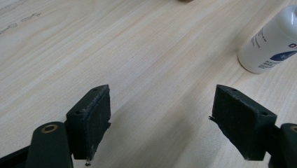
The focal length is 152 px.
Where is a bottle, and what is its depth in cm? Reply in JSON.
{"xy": [273, 42], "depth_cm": 10.9}
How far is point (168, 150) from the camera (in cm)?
10.9
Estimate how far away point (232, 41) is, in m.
0.156
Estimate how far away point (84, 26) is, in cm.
14.7
